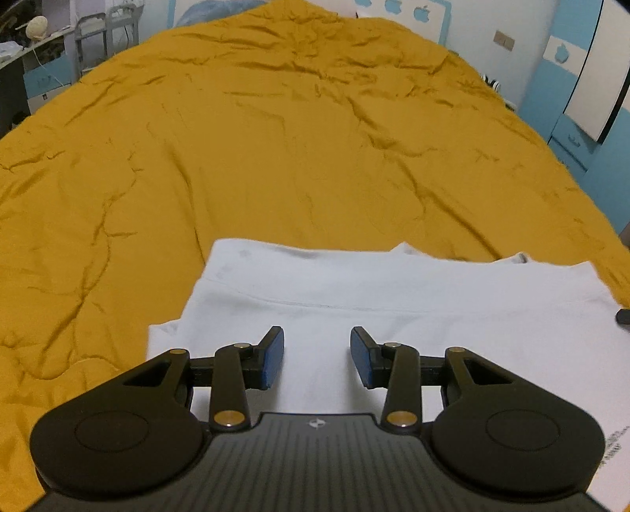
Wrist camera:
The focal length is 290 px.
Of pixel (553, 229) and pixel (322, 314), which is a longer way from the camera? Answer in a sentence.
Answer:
I'd go with pixel (553, 229).
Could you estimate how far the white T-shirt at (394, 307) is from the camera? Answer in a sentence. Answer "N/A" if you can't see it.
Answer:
The depth is 20.4 cm.
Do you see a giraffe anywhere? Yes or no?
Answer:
no
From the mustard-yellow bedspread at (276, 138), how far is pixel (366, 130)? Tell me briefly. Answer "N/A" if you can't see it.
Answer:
Around 15.3 cm.
